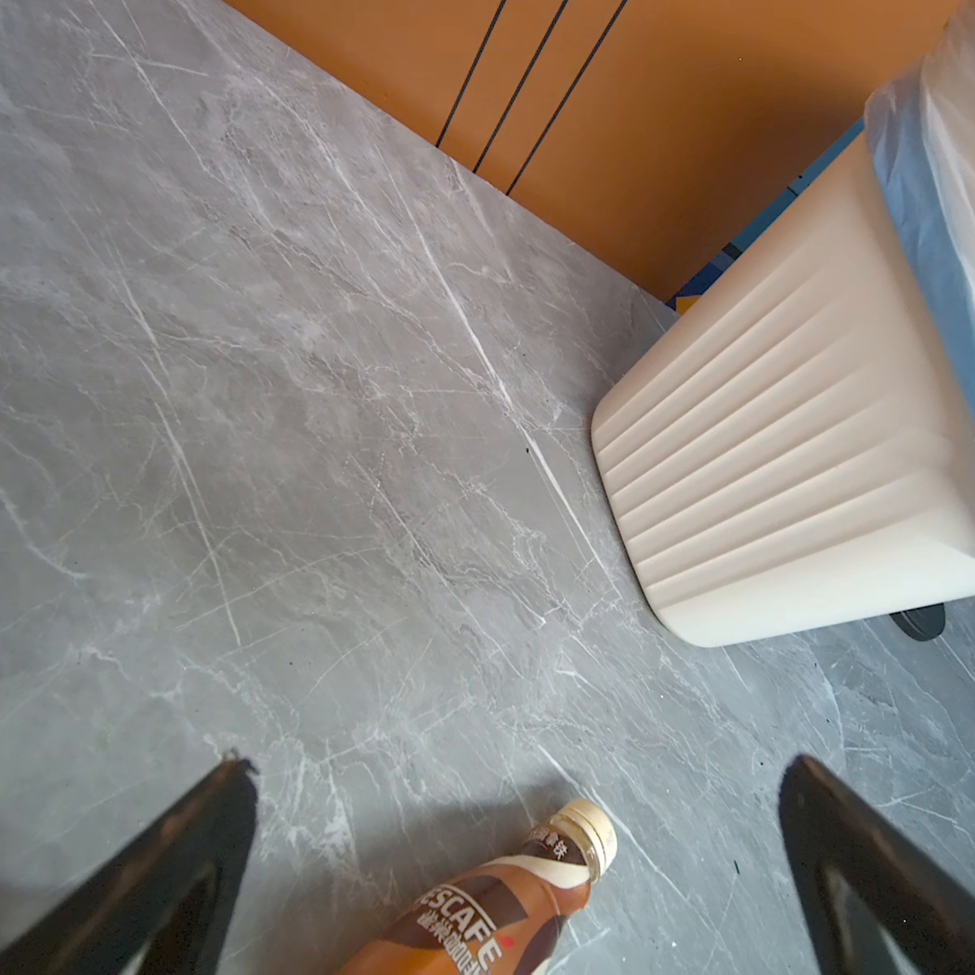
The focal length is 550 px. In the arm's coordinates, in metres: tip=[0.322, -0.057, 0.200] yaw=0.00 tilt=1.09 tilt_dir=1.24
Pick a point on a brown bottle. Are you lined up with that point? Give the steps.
Brown bottle: at (483, 925)
Going straight down, the gripper lands at: (278, 812)
Gap right in the image ~ 0.072 m
Gap up in the image ~ -0.037 m
Image right, in the arm's axes = (cos(yaw), sin(yaw)) = (cos(0.00), sin(0.00)) = (1.000, 0.000)
Image up, in the arm's axes = (-sin(yaw), cos(yaw)) = (0.000, 1.000)
Move = gap right * image right + gap up * image up = 0.072 * (1.000, 0.000) + (-0.037) * (0.000, 1.000) = (0.072, -0.037) m
Goal = tip + move = (0.322, -0.057) + (0.072, -0.037) = (0.394, -0.094) m
Length of the move = sqrt(0.072**2 + (-0.037)**2) = 0.081 m
Lined up (within 0.02 m)? 0.081 >= 0.02, so no
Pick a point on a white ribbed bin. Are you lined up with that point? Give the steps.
White ribbed bin: at (786, 448)
Going straight down, the gripper lands at: (278, 812)
Gap right in the image ~ 0.192 m
Gap up in the image ~ 0.151 m
Image right, in the arm's axes = (cos(yaw), sin(yaw)) = (cos(0.00), sin(0.00)) = (1.000, 0.000)
Image up, in the arm's axes = (-sin(yaw), cos(yaw)) = (0.000, 1.000)
Move = gap right * image right + gap up * image up = 0.192 * (1.000, 0.000) + 0.151 * (0.000, 1.000) = (0.192, 0.151) m
Goal = tip + move = (0.322, -0.057) + (0.192, 0.151) = (0.514, 0.094) m
Length of the move = sqrt(0.192**2 + 0.151**2) = 0.244 m
Lined up (within 0.02 m)? 0.244 >= 0.02, so no
